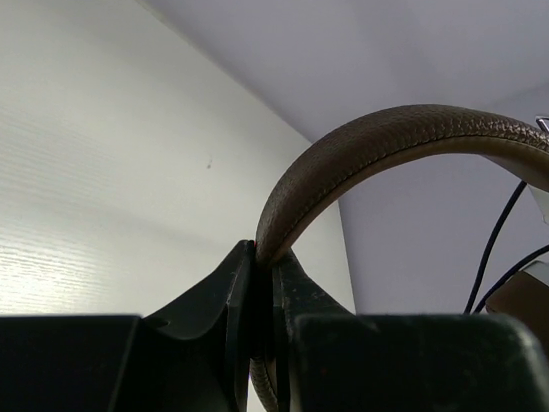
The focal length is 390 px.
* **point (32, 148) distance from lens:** 13 inches
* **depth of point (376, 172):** 4 inches
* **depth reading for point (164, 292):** 16 inches
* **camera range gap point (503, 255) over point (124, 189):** 13 inches
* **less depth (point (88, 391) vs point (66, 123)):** Point (88, 391)
